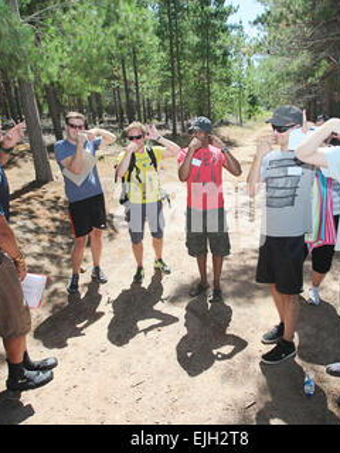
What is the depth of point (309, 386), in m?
2.951
